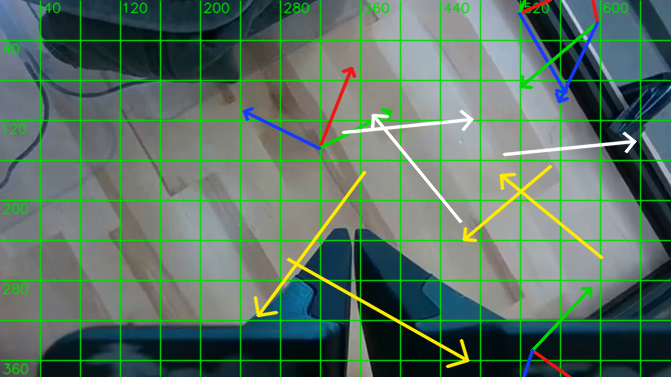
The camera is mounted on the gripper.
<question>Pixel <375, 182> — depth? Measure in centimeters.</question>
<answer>32 centimeters</answer>
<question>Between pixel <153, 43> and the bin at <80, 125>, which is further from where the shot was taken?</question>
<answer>the bin at <80, 125></answer>
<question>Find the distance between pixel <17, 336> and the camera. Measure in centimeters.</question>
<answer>28 centimeters</answer>
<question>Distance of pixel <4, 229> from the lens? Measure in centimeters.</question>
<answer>28 centimeters</answer>
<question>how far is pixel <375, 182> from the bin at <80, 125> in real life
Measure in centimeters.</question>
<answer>25 centimeters</answer>
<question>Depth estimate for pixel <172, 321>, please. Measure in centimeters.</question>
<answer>29 centimeters</answer>
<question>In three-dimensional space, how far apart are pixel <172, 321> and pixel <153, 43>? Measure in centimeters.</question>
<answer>22 centimeters</answer>
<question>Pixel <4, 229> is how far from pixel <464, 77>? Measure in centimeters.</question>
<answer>41 centimeters</answer>
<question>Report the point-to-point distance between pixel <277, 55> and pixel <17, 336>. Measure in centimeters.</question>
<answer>31 centimeters</answer>
